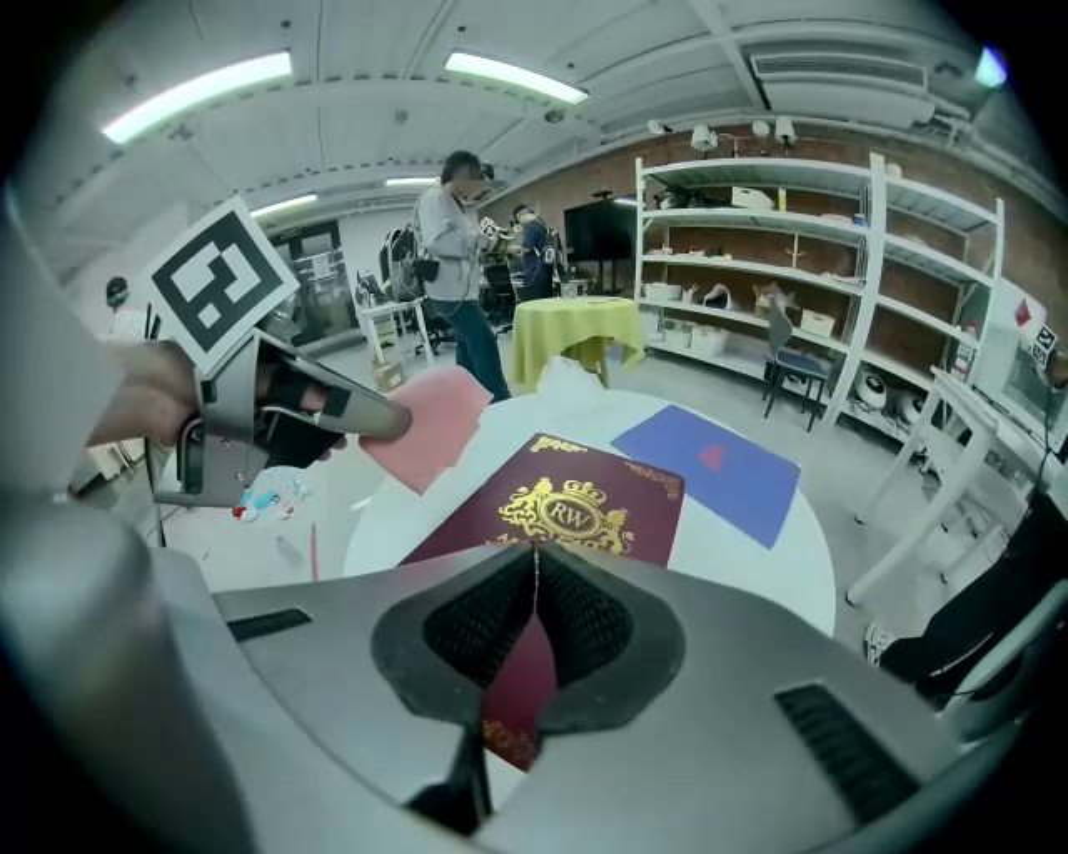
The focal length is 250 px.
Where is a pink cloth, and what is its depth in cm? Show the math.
Location: (446, 401)
Endpoints: (389, 396), (462, 446)
Apparent span = √((462 - 389)² + (446 - 396)²) = 88 px
Physical span ≈ 7.9 cm
Depth = focal length · physical span / apparent span = 250 · 7.9 / 88 = 22.4 cm
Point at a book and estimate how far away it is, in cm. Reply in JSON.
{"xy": [561, 491], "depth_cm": 19.9}
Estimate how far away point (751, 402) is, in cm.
159.4
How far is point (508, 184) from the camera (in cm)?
366.4
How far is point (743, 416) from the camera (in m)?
1.471
